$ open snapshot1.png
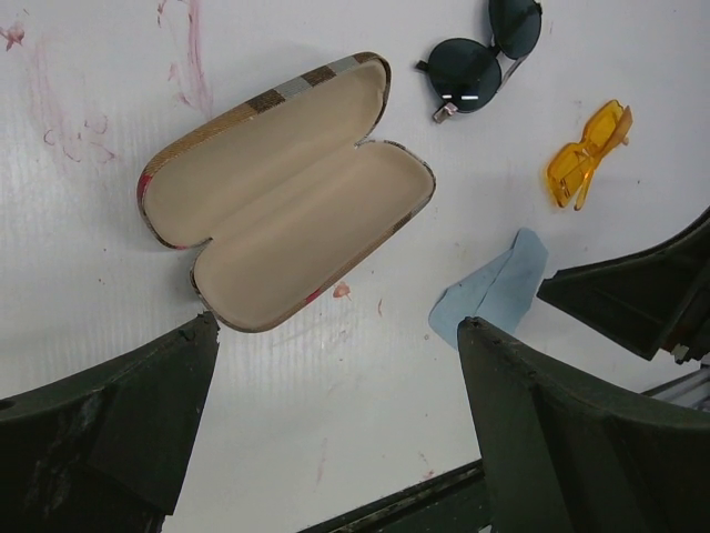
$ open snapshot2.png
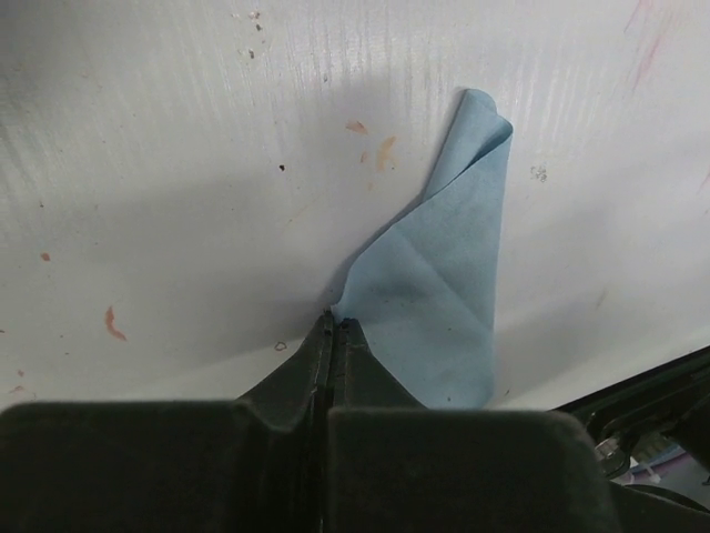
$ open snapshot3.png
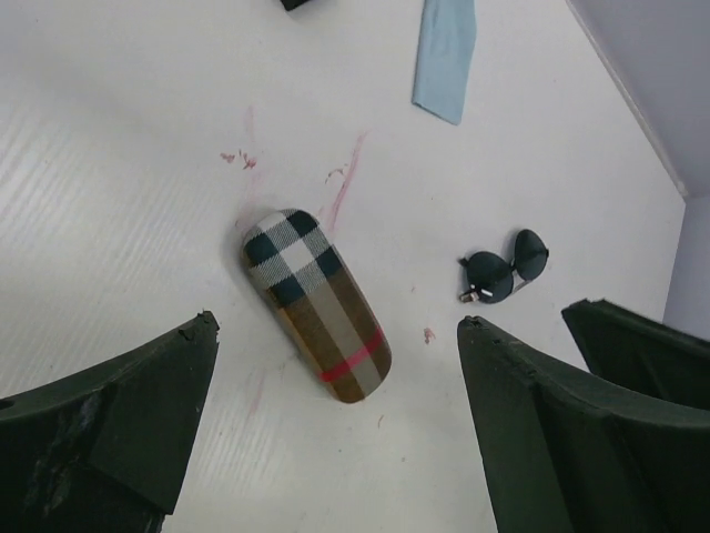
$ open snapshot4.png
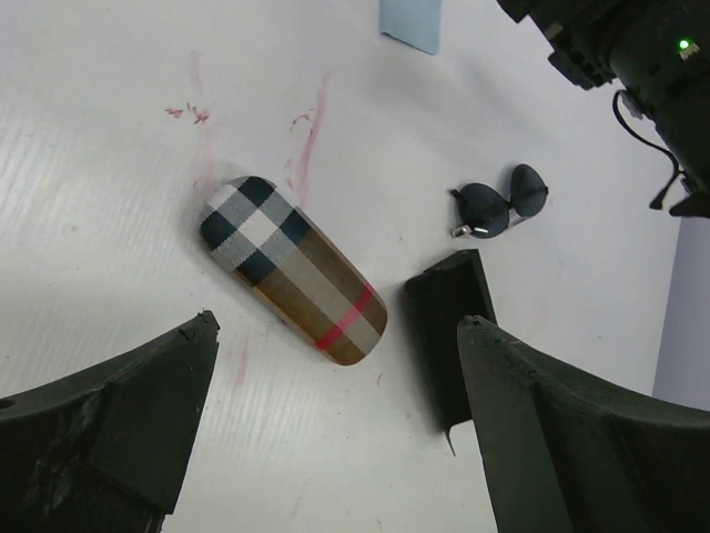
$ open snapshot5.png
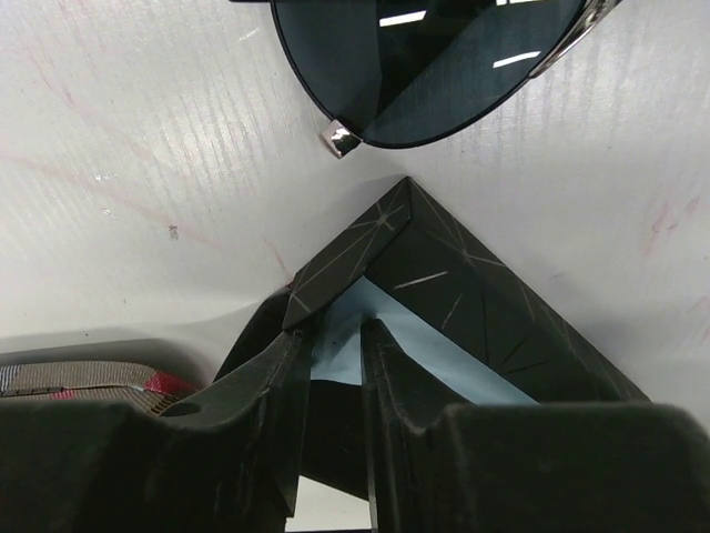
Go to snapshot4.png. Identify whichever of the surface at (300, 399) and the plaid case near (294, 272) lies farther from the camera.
The surface at (300, 399)
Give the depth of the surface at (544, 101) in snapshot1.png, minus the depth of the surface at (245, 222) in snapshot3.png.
9.0 cm
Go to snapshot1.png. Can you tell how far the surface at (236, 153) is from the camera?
23.0 cm
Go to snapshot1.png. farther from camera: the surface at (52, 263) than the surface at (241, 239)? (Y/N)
N
